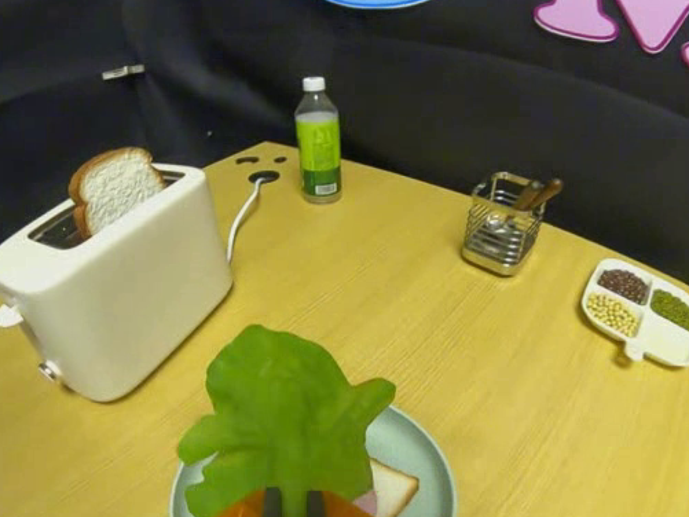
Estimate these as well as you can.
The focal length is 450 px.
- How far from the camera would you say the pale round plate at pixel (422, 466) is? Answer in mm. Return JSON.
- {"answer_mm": 290}
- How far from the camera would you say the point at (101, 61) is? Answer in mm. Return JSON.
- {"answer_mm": 887}
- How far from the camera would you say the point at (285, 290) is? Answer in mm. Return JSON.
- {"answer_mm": 494}
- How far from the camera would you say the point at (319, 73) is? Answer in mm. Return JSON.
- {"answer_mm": 772}
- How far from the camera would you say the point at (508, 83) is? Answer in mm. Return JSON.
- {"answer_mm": 588}
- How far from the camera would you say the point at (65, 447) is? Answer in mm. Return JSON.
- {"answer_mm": 302}
